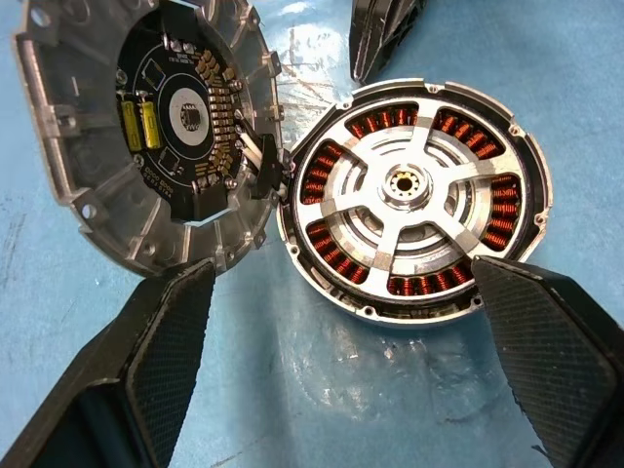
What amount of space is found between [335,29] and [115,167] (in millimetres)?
164

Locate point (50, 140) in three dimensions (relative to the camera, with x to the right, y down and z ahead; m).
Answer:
(-0.050, -0.019, 0.072)

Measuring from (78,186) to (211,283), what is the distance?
0.036m

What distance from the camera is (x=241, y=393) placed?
0.503 ft

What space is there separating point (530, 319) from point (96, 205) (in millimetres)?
92

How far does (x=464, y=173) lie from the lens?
127 millimetres

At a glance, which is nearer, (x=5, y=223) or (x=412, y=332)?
(x=412, y=332)

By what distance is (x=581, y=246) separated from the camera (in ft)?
0.456

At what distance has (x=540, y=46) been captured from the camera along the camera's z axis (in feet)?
0.553

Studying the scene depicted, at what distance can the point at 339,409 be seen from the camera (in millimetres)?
145

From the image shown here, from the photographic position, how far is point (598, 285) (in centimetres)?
13.4

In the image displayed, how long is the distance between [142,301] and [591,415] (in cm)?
8.0

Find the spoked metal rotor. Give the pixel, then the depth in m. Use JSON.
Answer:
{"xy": [409, 190], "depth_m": 0.128}

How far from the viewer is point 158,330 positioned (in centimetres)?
6.7

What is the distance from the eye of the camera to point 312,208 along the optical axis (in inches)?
5.31

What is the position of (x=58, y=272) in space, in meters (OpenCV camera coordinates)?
(-0.127, 0.017, 0.191)

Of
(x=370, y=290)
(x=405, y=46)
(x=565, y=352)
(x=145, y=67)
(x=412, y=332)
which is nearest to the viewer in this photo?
(x=565, y=352)
